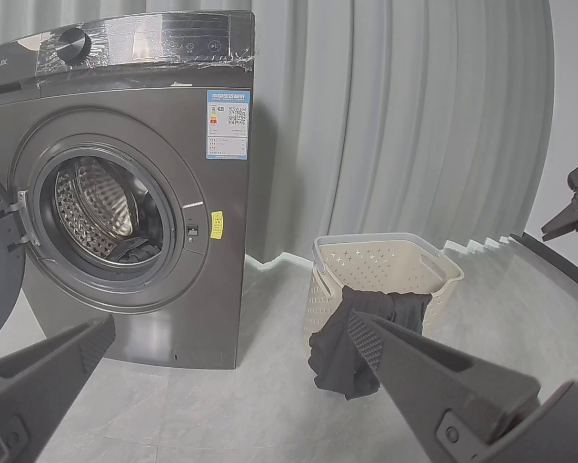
(1) I need to know if the spot at pixel (353, 42) is closer than 200 centimeters to the camera. Write 1 for yes and 0 for no.
Solution: 1
(2) I'm trying to figure out if the spot at pixel (214, 102) or the spot at pixel (102, 212) is closer to the camera. Which?
Solution: The spot at pixel (214, 102).
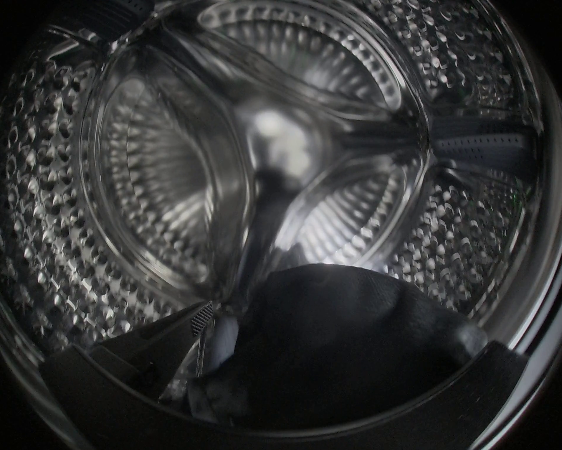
(3) I need to know if the spot at pixel (405, 126) is closer than 8 centimeters to the camera. Write 1 for yes and 0 for no.
Solution: 0
(4) I'm trying to figure out if the spot at pixel (408, 226) or the spot at pixel (252, 200) is closer to the camera. Which?
Solution: The spot at pixel (252, 200).
